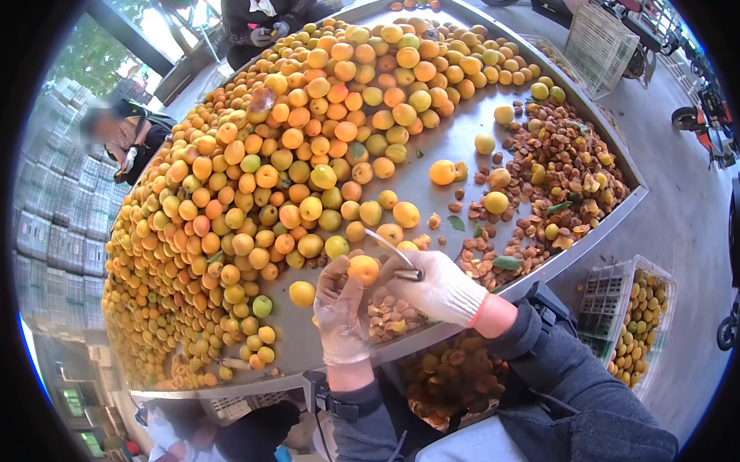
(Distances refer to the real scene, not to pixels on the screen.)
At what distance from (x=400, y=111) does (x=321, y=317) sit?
38.1 cm

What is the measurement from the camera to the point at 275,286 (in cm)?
48.4

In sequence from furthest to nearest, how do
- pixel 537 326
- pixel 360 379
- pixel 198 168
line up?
1. pixel 198 168
2. pixel 360 379
3. pixel 537 326

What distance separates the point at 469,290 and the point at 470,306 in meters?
0.02

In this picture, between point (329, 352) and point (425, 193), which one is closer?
point (329, 352)

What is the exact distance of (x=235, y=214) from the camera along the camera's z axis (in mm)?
425

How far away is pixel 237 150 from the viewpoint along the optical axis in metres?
0.39

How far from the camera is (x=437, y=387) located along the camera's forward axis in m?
0.47

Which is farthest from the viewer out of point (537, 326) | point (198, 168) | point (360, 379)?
point (198, 168)

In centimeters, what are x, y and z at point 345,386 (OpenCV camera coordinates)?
(-3.5, 20.6, 27.0)

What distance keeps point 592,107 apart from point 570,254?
0.41m

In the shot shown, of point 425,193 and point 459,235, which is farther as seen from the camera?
point 425,193

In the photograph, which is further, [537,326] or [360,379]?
[360,379]

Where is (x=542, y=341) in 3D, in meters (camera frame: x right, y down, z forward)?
(0.212, 0.138, 0.220)

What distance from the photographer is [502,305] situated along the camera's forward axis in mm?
240

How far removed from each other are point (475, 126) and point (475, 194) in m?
0.17

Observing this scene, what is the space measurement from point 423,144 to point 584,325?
0.84 metres

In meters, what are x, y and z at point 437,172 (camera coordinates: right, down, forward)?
(0.123, -0.107, 0.421)

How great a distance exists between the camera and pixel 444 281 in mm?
252

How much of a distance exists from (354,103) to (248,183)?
0.26 m

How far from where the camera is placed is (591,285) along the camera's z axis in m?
0.61

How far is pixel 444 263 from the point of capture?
0.887 feet

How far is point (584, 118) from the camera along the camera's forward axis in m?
0.38
